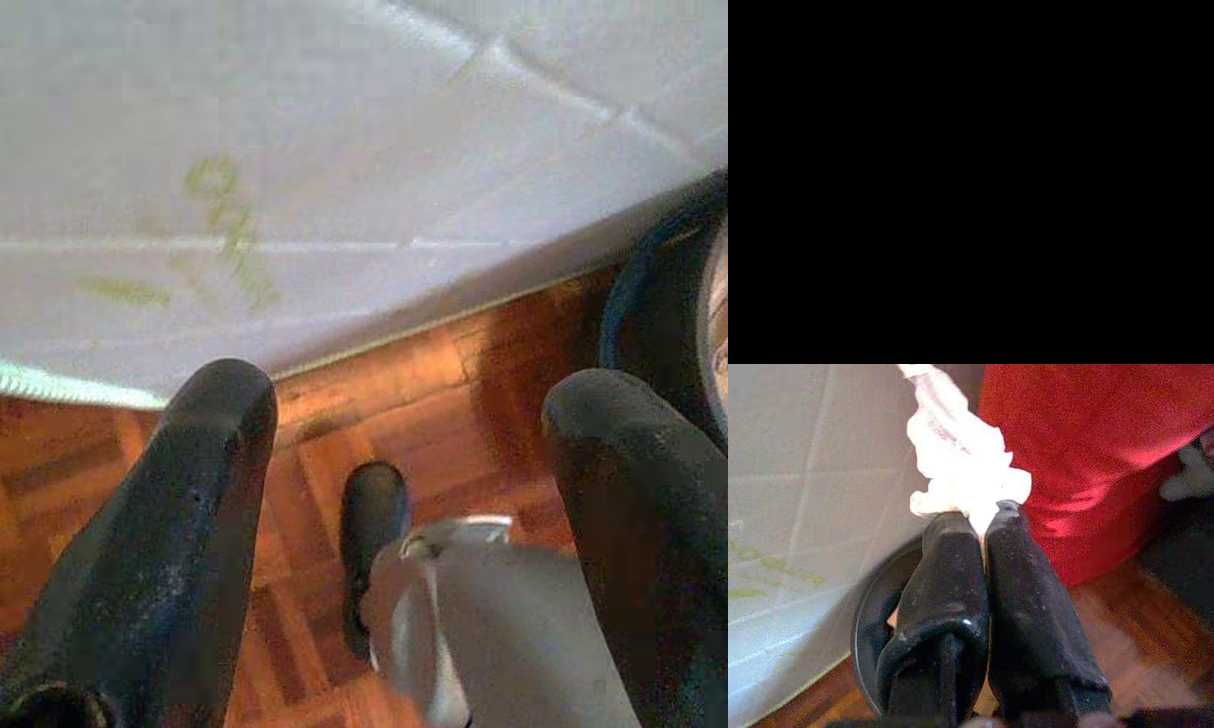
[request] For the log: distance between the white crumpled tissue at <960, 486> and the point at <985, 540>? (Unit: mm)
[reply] About 22 mm, straight-line.
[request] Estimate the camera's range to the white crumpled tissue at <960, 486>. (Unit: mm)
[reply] Somewhere near 90 mm.
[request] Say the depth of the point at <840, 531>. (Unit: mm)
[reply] 333 mm.
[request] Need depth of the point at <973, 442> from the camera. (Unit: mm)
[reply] Depth: 96 mm.
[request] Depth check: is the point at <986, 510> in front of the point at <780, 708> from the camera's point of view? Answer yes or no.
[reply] yes
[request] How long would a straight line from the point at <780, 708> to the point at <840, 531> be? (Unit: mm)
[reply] Approximately 568 mm.
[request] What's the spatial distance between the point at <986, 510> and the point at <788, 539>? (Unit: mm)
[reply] They're about 274 mm apart.
